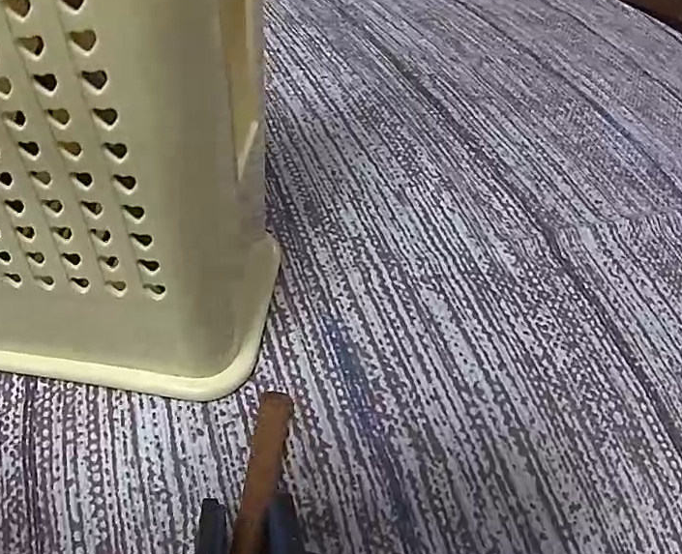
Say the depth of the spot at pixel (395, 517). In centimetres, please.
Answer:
12.5cm
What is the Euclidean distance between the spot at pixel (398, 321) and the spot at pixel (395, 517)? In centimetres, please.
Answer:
5.7cm
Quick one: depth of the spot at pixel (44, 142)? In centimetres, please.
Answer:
9.2cm
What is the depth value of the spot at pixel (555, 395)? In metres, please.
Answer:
0.152m
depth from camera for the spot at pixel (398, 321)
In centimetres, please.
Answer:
16.6cm
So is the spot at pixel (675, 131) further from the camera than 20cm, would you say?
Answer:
yes
